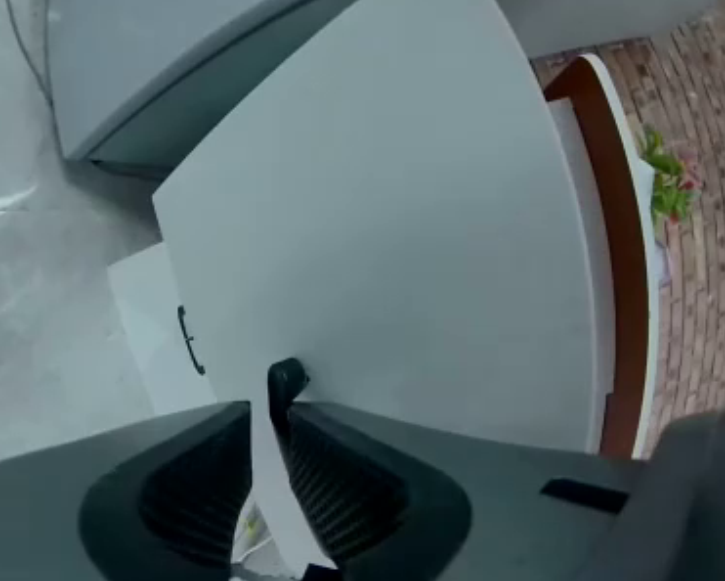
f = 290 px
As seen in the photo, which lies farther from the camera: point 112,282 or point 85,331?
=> point 112,282
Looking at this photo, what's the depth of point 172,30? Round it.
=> 23 cm
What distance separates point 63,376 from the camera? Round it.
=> 31 cm
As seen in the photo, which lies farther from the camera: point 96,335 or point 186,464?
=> point 96,335
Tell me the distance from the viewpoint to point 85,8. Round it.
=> 22 cm
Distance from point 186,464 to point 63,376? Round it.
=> 50 cm
